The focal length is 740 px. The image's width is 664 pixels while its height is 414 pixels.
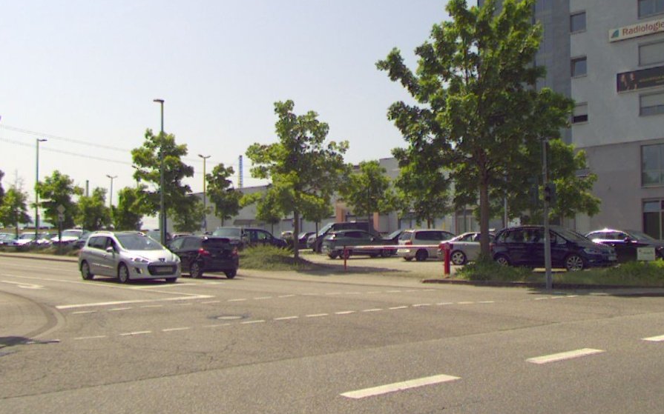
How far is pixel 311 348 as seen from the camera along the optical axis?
30.5 feet

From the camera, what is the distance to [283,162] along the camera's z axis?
31.2 meters

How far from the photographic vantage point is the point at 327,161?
3074cm

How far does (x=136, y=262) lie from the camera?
2153 cm

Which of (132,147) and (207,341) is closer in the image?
(207,341)

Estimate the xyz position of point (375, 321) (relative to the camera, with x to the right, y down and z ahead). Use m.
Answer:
(0.72, 1.81, 12.12)

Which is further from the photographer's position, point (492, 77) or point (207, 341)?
point (492, 77)

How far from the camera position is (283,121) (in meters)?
31.0

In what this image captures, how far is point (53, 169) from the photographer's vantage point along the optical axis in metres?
46.7

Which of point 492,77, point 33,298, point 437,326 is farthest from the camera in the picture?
point 492,77

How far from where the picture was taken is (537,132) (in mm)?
22630

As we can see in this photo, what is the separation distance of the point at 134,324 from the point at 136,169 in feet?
89.9

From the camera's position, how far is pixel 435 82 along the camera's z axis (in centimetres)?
2450

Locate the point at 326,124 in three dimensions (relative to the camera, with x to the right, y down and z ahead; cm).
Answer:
(-22, -334, 3130)

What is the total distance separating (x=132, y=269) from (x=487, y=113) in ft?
37.3

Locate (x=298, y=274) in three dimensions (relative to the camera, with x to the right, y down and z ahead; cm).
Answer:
(-121, 235, 2644)

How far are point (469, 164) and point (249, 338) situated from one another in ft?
55.3

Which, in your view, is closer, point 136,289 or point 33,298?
point 33,298

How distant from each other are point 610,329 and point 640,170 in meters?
36.6

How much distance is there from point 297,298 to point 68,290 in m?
6.68

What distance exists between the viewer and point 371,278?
2416 centimetres

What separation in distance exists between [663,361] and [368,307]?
250 inches

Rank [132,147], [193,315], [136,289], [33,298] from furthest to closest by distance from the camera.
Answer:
1. [132,147]
2. [136,289]
3. [33,298]
4. [193,315]
